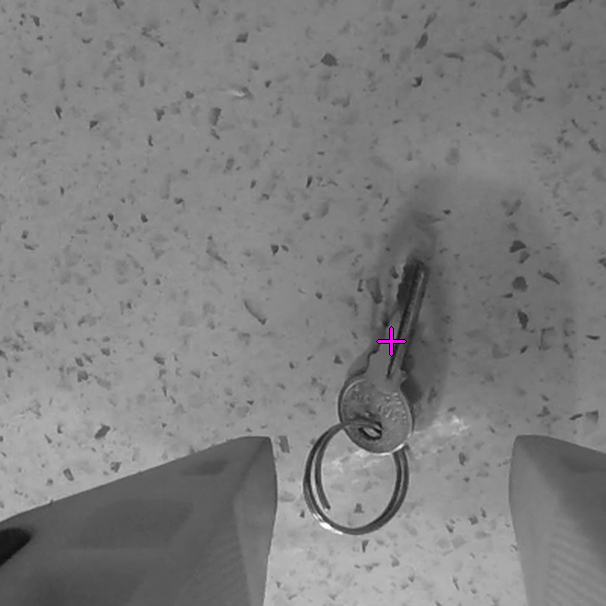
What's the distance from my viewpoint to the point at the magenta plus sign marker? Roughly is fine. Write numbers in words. One hundred fourteen millimetres
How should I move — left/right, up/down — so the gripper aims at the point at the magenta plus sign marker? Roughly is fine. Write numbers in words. Zero millimetres left; six millimetres up
